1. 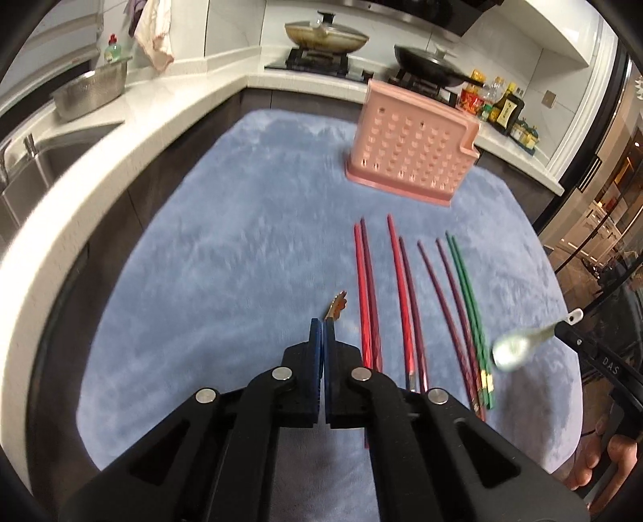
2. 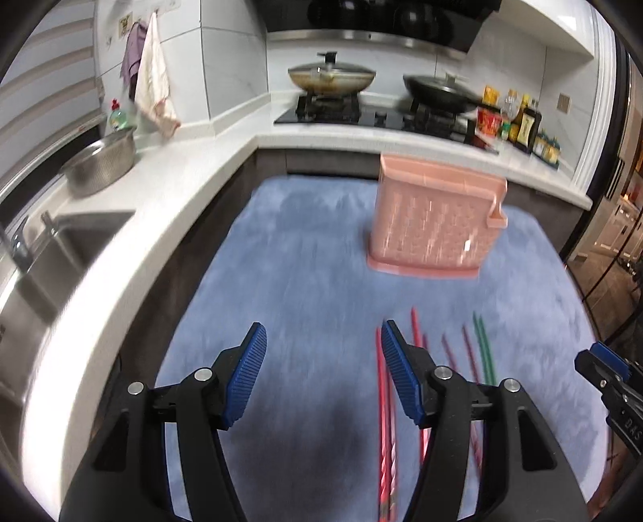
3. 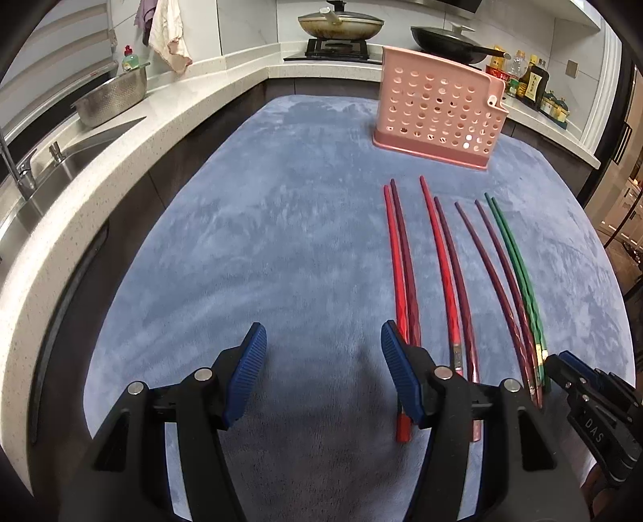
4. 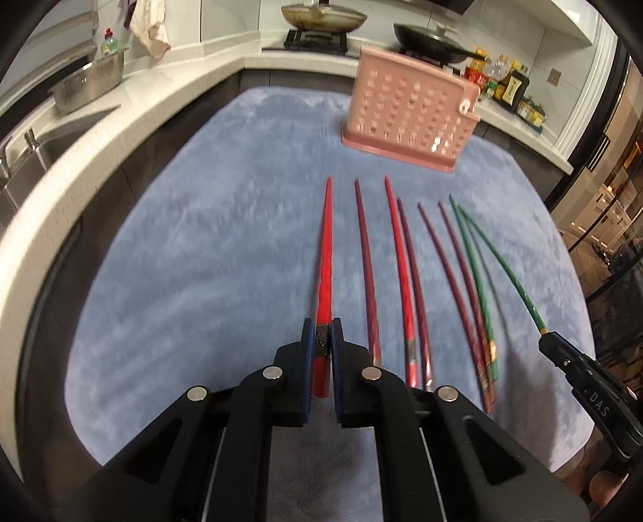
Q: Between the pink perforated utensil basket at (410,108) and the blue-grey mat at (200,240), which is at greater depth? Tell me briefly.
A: That would be the pink perforated utensil basket.
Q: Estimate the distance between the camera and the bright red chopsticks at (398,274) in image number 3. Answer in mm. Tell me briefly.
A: Roughly 191 millimetres from the viewpoint.
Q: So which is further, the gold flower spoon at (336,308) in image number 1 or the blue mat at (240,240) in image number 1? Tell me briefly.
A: That would be the blue mat.
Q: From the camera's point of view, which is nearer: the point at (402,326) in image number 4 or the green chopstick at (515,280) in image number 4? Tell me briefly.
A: Should be the point at (402,326) in image number 4.
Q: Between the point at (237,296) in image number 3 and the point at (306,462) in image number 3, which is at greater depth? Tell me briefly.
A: The point at (237,296) in image number 3 sits farther back.
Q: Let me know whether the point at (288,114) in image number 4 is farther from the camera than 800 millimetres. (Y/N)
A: N.
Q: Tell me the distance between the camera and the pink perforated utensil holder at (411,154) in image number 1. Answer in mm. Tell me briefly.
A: Roughly 303 millimetres.
